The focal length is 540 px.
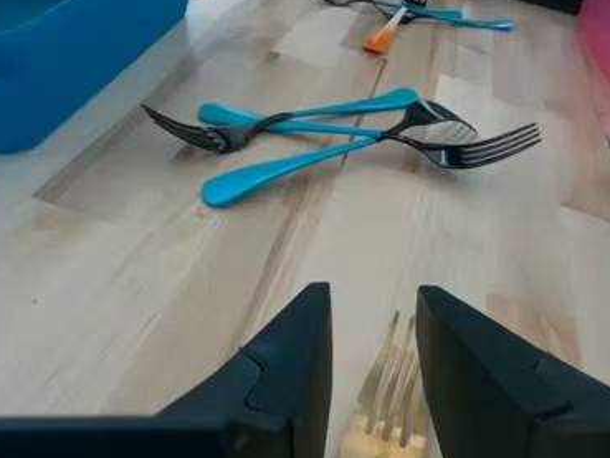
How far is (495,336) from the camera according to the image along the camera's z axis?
80mm

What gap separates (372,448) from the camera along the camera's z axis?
0.183m

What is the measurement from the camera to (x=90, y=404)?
0.187 metres

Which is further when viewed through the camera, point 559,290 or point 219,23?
point 219,23

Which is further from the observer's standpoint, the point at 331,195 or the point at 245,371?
the point at 331,195

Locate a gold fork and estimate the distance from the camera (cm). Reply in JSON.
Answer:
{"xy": [381, 424], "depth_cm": 19.6}

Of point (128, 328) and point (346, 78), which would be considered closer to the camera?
point (128, 328)

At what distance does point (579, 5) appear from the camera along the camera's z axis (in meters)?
0.622

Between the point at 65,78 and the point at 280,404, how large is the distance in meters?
0.278

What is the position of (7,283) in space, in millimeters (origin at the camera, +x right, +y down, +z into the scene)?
(-119, 22, 219)

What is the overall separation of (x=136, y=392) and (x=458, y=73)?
363 millimetres

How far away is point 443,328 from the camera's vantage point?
8.6cm

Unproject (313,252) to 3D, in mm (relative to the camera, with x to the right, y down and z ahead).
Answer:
(4, 11, 258)

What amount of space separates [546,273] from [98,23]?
281 millimetres

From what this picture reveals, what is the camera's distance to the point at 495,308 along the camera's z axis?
9.74 inches

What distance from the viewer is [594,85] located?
47.2cm

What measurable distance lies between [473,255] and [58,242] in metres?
0.198

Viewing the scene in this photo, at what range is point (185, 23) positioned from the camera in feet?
1.416
